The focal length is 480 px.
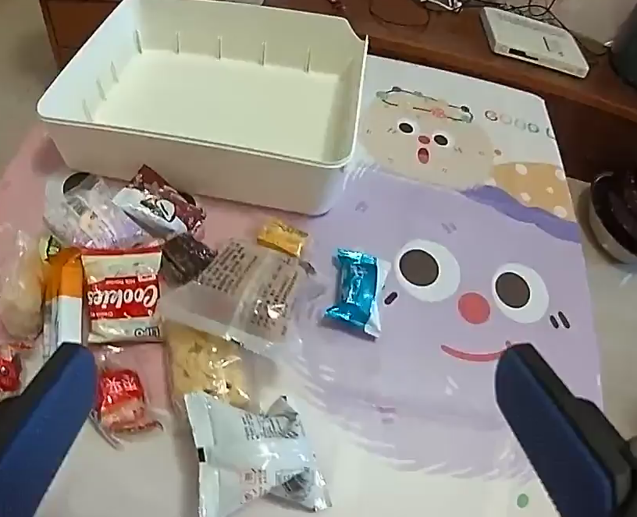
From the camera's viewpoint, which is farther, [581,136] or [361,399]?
[581,136]

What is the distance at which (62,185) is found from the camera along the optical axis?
45.4cm

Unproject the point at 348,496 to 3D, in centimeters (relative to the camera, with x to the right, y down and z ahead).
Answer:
(2.5, 18.5, 33.7)

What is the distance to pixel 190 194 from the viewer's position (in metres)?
0.465

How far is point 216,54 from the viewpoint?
57.8 centimetres

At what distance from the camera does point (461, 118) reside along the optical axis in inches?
22.71

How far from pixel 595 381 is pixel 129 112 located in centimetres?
59.0

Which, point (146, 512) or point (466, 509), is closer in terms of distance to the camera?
point (146, 512)

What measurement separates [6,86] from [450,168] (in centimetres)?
168.8

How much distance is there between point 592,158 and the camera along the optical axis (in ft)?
4.535

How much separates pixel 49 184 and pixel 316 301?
31.0 cm

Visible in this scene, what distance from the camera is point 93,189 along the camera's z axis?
41.7cm

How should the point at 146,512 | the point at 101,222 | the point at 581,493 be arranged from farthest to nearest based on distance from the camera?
the point at 101,222 > the point at 146,512 > the point at 581,493

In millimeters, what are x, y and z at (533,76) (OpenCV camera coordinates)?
(618, -501, 1186)

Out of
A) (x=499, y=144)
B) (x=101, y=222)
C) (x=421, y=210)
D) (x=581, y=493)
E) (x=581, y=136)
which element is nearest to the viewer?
(x=581, y=493)

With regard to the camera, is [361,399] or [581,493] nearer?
[581,493]

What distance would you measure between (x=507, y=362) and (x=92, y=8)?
53.01 inches

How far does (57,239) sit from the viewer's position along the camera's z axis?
0.386 metres

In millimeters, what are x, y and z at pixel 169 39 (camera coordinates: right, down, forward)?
(-196, -287, 561)

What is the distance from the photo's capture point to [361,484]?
34.3 centimetres

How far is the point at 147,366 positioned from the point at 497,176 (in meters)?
0.428

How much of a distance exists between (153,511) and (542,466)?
1.037 ft

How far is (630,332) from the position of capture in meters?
1.211
